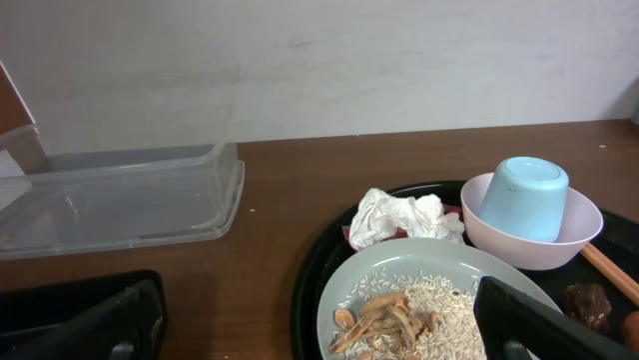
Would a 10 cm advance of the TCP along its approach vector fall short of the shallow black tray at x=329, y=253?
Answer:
yes
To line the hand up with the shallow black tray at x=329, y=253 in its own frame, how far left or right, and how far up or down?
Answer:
You'd move 1.1 cm to the right and 14.8 cm down.
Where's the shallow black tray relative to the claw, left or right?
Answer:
Right for the shallow black tray.
